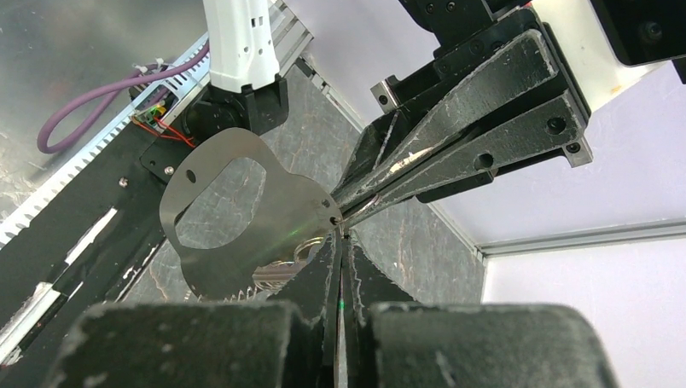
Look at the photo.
[request] What's nearer the camera in this picture, pixel <605, 118> or pixel <211, 129>?
[reply] It's pixel <211, 129>.
[request] Which is nearer to us in this shot, pixel <549, 53> or pixel <593, 261>?
[reply] Pixel <549, 53>, by the look of it.
[request] Depth comparison between pixel <335, 51> and pixel <3, 311>: which is farther?
[reply] The farther one is pixel <335, 51>.
[request] Let me check the distance from pixel <605, 118> to pixel <211, 129>.
[reply] I'd say 635 mm.
[request] In the actual world, pixel <320, 285> is how far from pixel <3, 311>?
[reply] ~400 mm
[request] Measure how far pixel <549, 53> and pixel <335, 51> are from each other.
[reply] Estimated: 609 mm.
